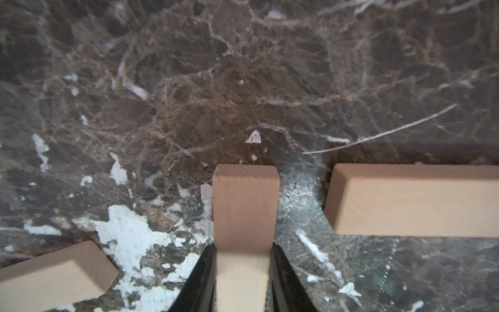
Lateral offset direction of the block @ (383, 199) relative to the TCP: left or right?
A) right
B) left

A

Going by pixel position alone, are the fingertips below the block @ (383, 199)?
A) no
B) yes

B

